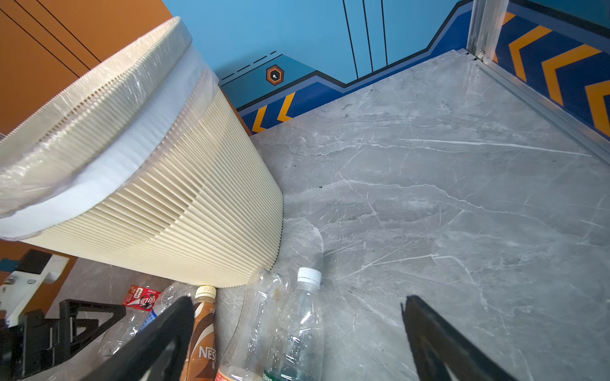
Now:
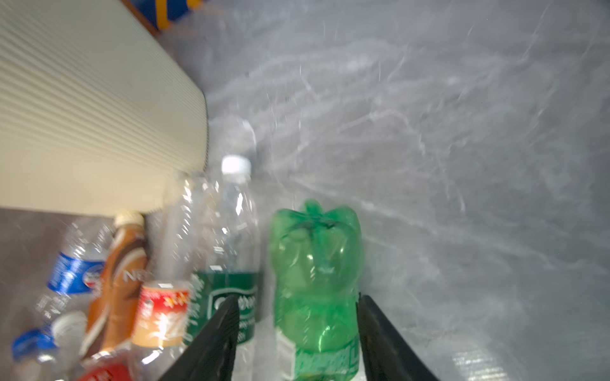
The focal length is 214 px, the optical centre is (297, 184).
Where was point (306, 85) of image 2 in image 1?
[372, 210]
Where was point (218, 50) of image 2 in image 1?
[298, 160]
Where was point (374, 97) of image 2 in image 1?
[435, 239]
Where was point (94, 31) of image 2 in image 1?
[239, 170]
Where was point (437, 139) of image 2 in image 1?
[500, 298]
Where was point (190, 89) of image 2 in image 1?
[276, 193]
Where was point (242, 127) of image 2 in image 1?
[313, 232]
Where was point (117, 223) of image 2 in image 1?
[198, 294]
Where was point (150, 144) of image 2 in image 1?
[249, 244]
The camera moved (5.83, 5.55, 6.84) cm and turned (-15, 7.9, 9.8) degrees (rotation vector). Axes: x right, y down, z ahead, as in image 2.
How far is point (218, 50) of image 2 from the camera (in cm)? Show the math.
Same point in image 1: (298, 160)
Lens distortion: small, but non-square pixels can throw off triangulation
Estimated depth ≈ 38.0 cm
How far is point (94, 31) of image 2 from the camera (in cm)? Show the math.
Same point in image 1: (239, 170)
Lens distortion: small, but non-square pixels can throw off triangulation
Estimated depth ≈ 18.9 cm
